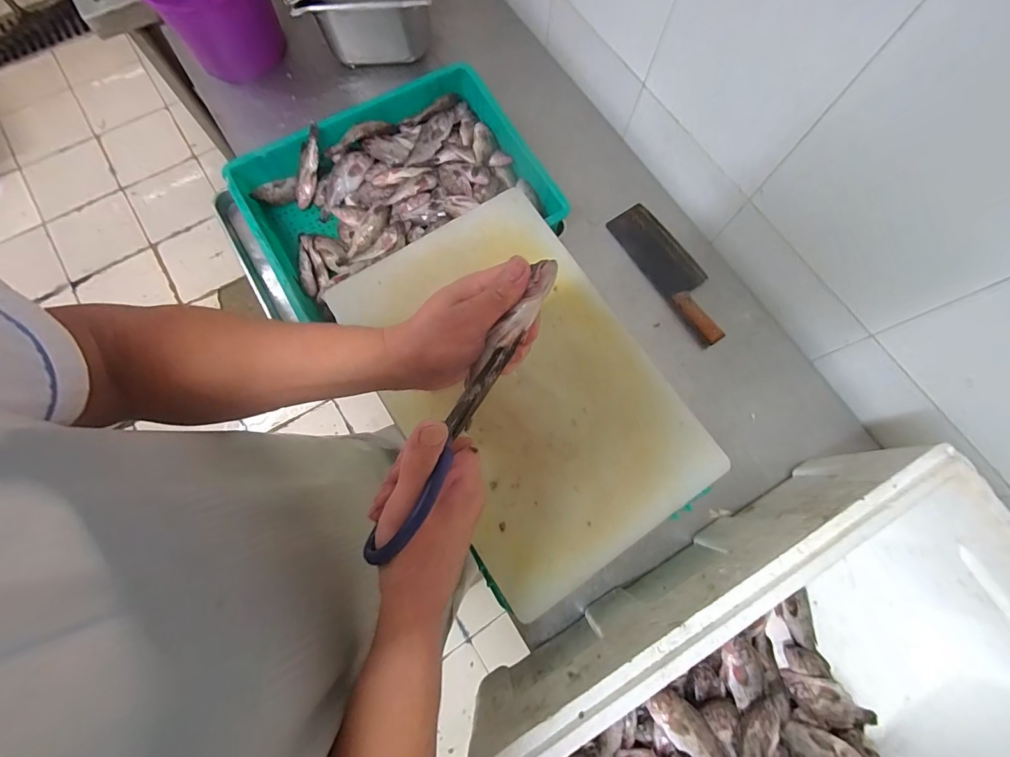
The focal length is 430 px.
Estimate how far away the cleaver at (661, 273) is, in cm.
84.1
